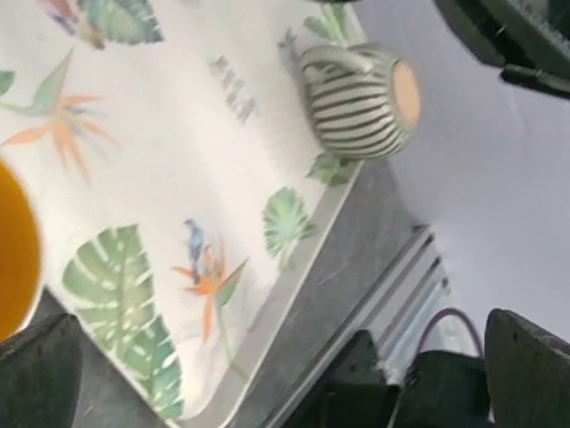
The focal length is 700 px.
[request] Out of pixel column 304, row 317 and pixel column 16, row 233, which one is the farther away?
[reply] Pixel column 304, row 317
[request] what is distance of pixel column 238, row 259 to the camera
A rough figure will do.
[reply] About 52 centimetres
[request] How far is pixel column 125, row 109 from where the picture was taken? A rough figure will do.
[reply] About 45 centimetres
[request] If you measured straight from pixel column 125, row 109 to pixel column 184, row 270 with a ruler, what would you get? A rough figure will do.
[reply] About 11 centimetres
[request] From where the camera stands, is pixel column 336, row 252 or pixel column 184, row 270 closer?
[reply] Pixel column 184, row 270
